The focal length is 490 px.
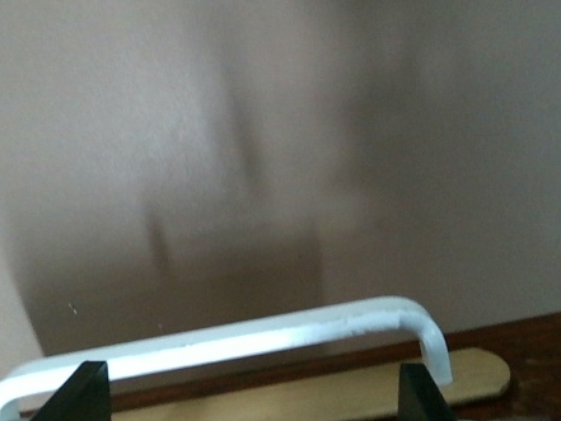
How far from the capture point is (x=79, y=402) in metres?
0.13

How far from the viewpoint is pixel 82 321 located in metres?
0.32

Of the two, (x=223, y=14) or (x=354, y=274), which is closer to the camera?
(x=223, y=14)

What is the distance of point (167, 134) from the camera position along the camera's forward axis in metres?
0.28

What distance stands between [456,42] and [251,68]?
114 mm

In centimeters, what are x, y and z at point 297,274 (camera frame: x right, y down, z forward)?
(1.0, 3.9, 30.7)

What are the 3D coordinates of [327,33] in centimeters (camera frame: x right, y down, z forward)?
(2.6, -9.7, 26.6)

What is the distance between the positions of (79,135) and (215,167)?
8.0cm

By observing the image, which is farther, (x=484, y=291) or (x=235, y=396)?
(x=484, y=291)

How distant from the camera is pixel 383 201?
293mm

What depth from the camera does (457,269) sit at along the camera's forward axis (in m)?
0.31

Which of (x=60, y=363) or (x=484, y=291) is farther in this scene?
(x=484, y=291)

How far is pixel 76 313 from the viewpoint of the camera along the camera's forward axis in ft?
1.03

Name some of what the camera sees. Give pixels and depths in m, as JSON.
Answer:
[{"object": "handle", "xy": [258, 340], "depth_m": 0.174}]

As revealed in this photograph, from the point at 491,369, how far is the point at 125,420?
14.3 centimetres

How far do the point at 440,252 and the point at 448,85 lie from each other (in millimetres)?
100

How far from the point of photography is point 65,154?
0.937ft

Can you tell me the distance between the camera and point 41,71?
27.2 centimetres
